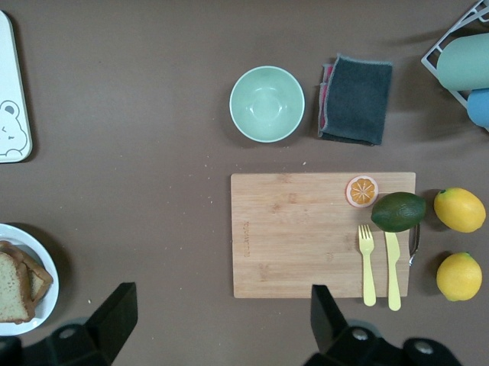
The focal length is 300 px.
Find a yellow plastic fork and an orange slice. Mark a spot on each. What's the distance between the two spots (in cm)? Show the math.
Yellow plastic fork: pixel (365, 239), depth ≈ 52.7 cm
Orange slice: pixel (362, 188), depth ≈ 52.1 cm
Gap across the image ≈ 9.2 cm
Depth gap = 52.7 − 52.1 = 0.6 cm
Distance = √(gap across the image² + depth gap²) = √(9.2² + 0.6²) = 9.2 cm
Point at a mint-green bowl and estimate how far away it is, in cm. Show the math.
Location: (267, 103)
Edges: (240, 77), (293, 130)
Span in pixels = √((293 − 240)² + (130 − 77)²) = 75 px
Physical span ≈ 12.0 cm
Depth = focal length × physical span / span in pixels = 300 × 12.0 / 75 = 48.0 cm
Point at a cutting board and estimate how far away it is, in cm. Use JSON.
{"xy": [294, 220], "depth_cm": 53.7}
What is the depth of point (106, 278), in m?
0.580
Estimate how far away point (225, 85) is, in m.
0.522
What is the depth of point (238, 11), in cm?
50.6
